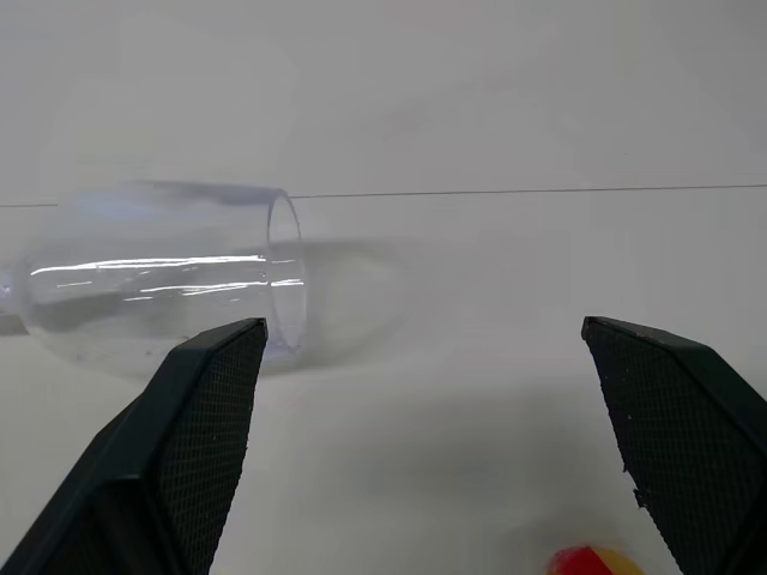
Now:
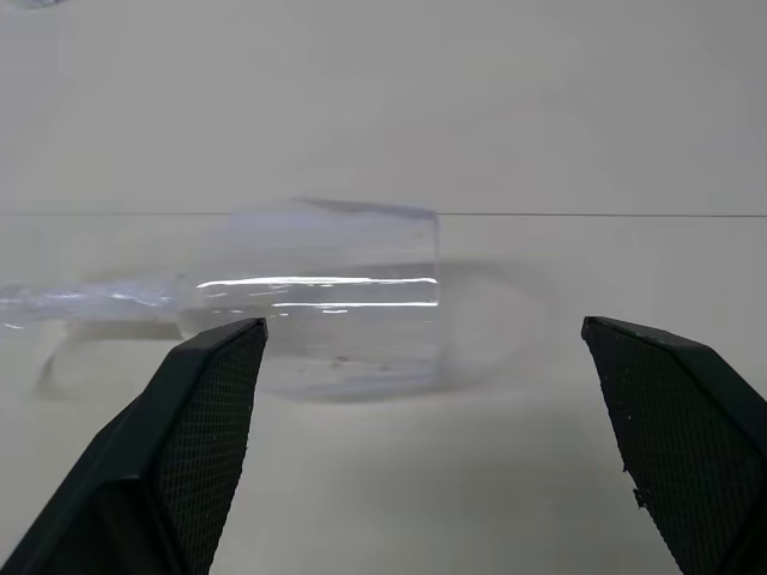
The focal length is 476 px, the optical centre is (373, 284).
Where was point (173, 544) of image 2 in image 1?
on the gripper
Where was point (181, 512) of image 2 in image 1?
on the gripper
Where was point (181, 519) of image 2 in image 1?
on the gripper
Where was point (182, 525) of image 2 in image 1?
on the gripper
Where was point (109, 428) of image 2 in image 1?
on the gripper
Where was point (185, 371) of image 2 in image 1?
on the gripper
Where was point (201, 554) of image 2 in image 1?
on the gripper
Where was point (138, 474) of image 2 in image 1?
on the gripper
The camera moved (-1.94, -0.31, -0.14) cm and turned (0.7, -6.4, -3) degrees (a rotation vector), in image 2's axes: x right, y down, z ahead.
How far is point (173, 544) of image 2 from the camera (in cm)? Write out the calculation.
In image 1: it moves with the camera, so can't triangulate
Estimated depth: about 6.1 cm
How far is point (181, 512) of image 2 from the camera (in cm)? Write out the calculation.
In image 1: it moves with the camera, so can't triangulate
Estimated depth: about 6.2 cm
